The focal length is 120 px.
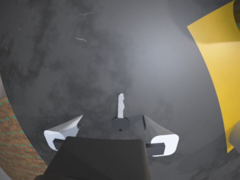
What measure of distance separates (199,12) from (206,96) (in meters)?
0.112

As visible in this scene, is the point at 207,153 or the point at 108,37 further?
the point at 207,153

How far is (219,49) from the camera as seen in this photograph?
0.113 metres

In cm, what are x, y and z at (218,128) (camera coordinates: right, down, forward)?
(16.4, 6.6, 14.7)

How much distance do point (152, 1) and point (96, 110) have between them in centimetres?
14.5

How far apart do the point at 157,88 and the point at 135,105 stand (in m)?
0.033

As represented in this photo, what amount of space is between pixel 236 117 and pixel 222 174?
227 millimetres

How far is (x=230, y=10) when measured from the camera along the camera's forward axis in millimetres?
92

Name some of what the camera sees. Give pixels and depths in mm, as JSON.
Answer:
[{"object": "key", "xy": [120, 119], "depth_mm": 142}]

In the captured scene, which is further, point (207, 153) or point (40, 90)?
point (207, 153)

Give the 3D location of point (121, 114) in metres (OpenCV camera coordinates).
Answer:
(0.001, 0.029, 0.141)

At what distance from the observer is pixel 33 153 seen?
120.5 cm

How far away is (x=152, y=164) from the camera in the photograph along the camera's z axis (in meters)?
0.170

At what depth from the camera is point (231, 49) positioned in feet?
0.362

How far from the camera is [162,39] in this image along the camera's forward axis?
0.117 meters

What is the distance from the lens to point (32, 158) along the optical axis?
1.249 meters

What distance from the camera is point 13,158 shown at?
136.6 centimetres
